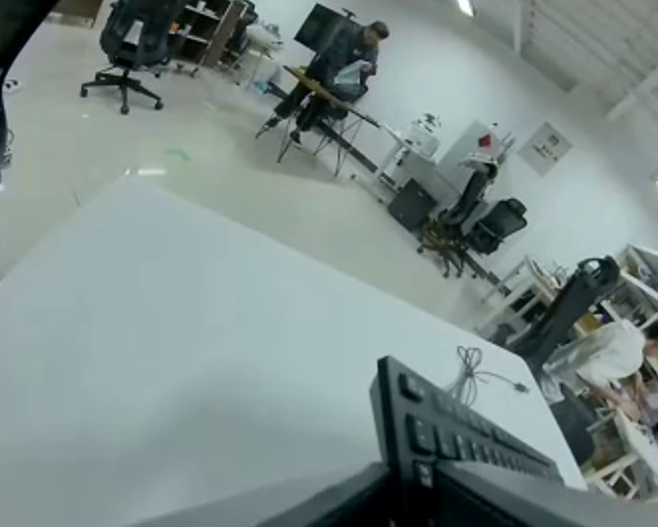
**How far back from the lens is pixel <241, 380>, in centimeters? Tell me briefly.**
From the viewpoint of this photo, pixel <241, 380> is 24.1 centimeters away.

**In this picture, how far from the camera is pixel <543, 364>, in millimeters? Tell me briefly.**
The camera sees pixel <543, 364> at a depth of 1167 millimeters.

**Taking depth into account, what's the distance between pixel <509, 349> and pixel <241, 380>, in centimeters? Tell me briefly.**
A straight line from pixel <509, 349> to pixel <241, 380> would be 141.0 centimeters long.

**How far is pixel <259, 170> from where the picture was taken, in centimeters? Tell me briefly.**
Measured from the camera, pixel <259, 170> is 251.1 centimeters away.

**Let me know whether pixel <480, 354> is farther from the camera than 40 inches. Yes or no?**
No

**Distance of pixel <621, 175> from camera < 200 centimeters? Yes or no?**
No

